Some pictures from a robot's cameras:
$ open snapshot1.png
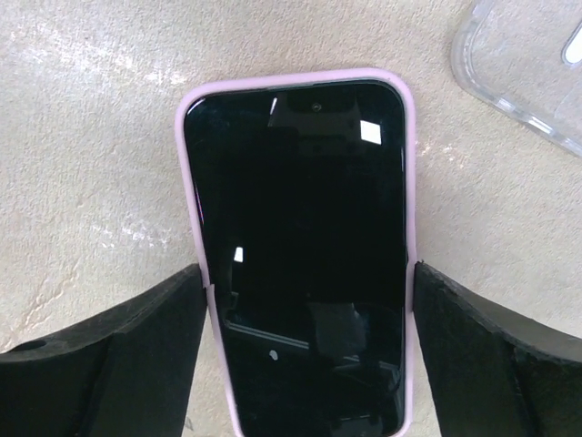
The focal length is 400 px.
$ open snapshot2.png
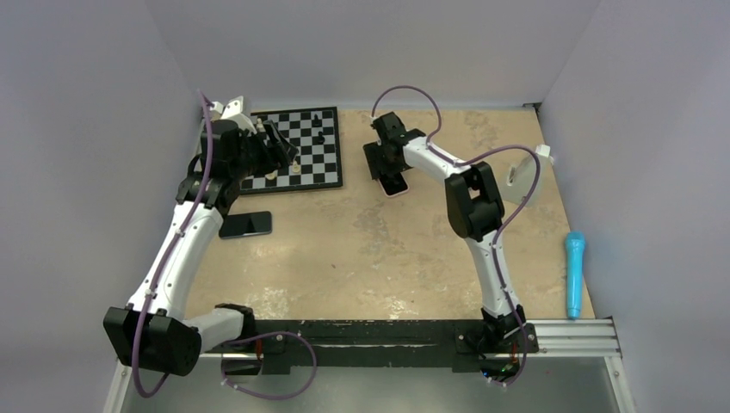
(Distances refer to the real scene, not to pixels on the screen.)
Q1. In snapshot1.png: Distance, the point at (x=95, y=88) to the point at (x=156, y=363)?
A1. 3.5 inches

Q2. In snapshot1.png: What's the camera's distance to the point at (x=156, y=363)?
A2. 3.9 inches

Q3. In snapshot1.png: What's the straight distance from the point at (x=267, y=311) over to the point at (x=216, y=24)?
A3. 3.9 inches

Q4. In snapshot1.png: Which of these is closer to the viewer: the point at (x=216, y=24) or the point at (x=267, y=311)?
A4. The point at (x=216, y=24)

